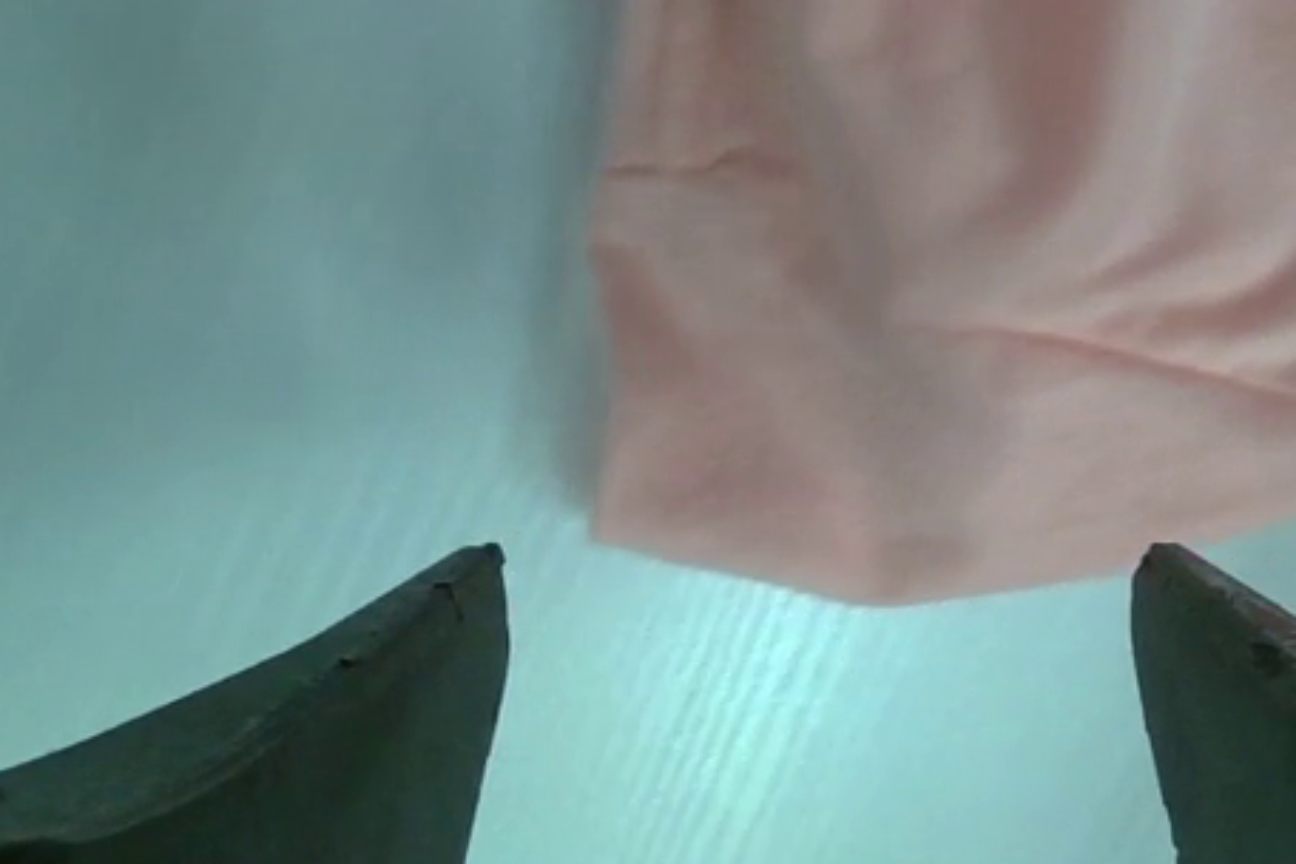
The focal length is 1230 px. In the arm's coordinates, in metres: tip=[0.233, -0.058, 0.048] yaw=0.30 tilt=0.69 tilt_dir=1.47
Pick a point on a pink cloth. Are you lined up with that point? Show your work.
Pink cloth: pixel (1294, 123)
Where the gripper would land if it went straight down: (735, 485)
Gap right in the image ≈ 0.075 m
Gap up in the image ≈ 0.053 m
Image right, in the arm's axes = (cos(yaw), sin(yaw)) = (cos(0.30), sin(0.30)) = (0.955, 0.296)
Image up, in the arm's axes = (-sin(yaw), cos(yaw)) = (-0.296, 0.955)
Move = gap right × image right + gap up × image up = 0.075 × (0.955, 0.296) + 0.053 × (-0.296, 0.955) = (0.056, 0.073) m
New position = tip + move = (0.233, -0.058) + (0.056, 0.073) = (0.289, 0.015) m
Distance to move = √(0.056² + 0.073²) = 0.092 m
Lined up (within 0.02 m)? 0.092 ≥ 0.02, so no
